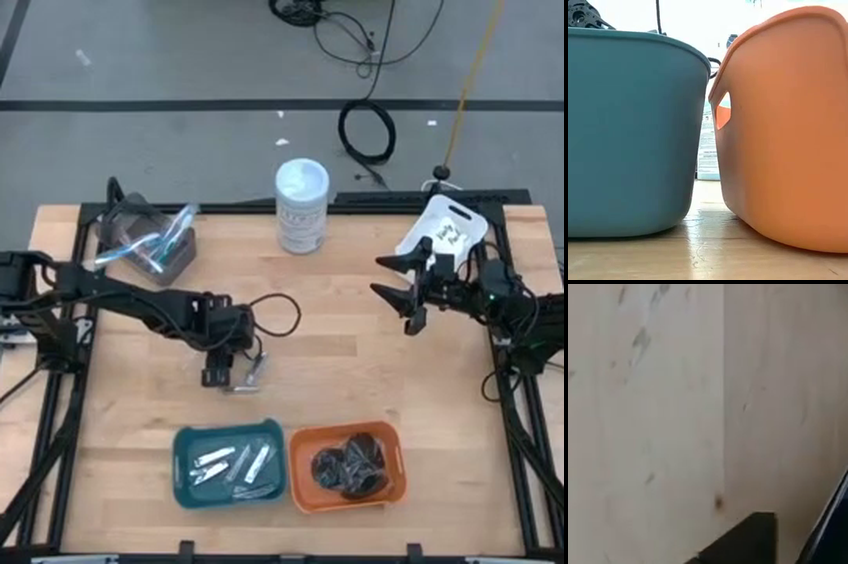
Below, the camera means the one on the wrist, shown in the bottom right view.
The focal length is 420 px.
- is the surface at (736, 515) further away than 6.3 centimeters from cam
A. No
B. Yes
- B. Yes
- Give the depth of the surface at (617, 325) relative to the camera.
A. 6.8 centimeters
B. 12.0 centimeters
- B. 12.0 centimeters
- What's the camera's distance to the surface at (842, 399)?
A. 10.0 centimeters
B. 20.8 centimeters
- A. 10.0 centimeters
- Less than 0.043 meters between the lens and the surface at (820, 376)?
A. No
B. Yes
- A. No
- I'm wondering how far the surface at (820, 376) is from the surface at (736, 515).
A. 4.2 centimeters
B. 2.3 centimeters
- A. 4.2 centimeters
